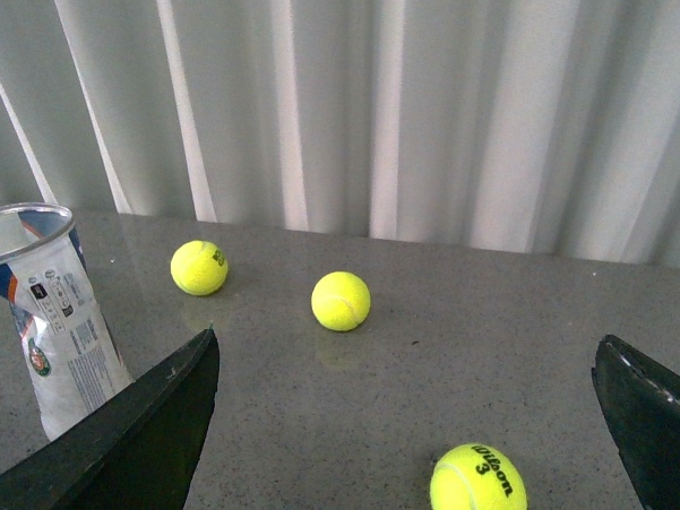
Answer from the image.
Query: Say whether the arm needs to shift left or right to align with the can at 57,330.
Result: Left.
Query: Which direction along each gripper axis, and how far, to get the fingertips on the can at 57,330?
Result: 8.6 inches left / 5.3 inches down / 6.3 inches forward.
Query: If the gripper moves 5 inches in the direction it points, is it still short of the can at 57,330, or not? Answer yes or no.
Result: Yes.
